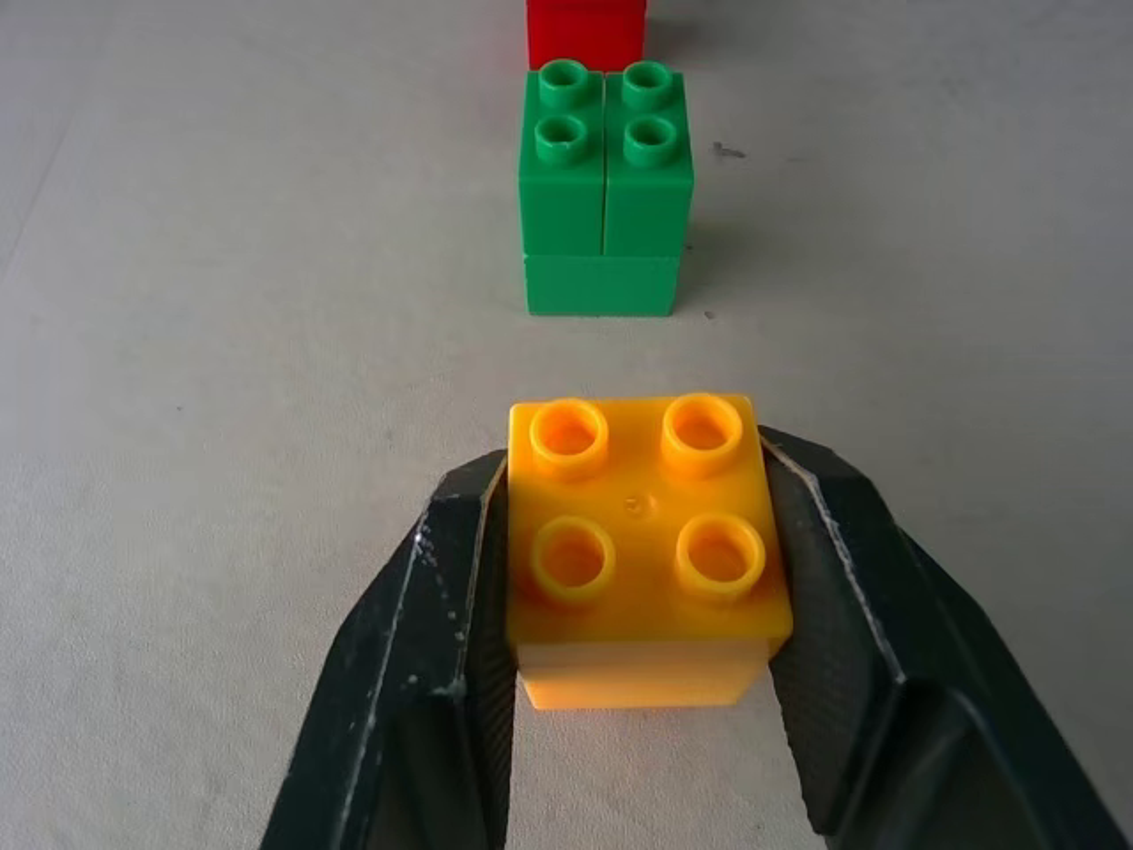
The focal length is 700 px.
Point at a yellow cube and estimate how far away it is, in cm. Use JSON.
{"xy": [647, 548], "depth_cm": 8.2}
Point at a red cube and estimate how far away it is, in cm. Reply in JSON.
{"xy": [585, 27], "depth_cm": 17.7}
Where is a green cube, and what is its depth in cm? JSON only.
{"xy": [593, 186], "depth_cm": 12.4}
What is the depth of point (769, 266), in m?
0.151
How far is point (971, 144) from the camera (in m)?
0.169
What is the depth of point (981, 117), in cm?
17.4
